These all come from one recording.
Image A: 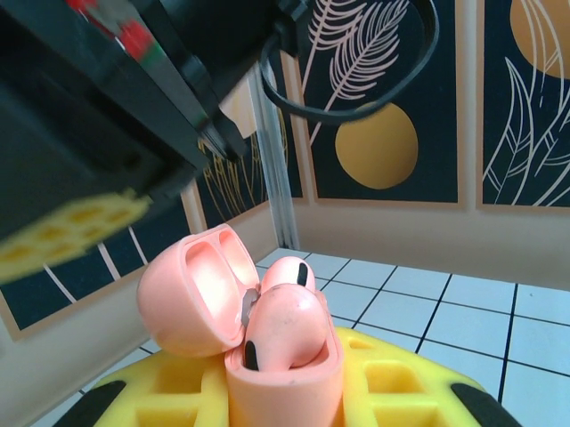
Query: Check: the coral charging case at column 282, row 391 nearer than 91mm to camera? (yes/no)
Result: yes
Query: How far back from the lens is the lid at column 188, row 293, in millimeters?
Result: 60mm
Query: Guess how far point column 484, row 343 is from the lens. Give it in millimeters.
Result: 466mm
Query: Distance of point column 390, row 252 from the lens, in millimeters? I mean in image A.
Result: 778mm
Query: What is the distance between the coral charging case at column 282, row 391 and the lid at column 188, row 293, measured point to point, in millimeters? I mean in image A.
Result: 22mm
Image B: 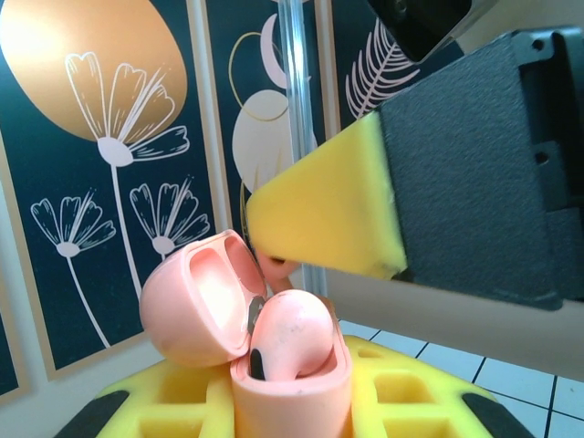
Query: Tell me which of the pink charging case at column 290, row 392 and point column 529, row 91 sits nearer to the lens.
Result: the pink charging case at column 290, row 392
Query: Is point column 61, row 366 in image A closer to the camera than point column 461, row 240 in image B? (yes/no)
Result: no
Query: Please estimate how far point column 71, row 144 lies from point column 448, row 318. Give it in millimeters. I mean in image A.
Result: 560mm
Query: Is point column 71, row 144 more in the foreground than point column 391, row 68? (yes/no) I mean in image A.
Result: yes
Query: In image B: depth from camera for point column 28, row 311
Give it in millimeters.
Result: 477mm
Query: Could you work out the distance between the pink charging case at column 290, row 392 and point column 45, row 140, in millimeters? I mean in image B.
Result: 559mm
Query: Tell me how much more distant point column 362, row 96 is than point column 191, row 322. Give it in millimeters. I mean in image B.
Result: 707mm
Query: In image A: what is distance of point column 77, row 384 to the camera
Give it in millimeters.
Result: 522mm
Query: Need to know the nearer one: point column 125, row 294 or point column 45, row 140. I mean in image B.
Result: point column 45, row 140
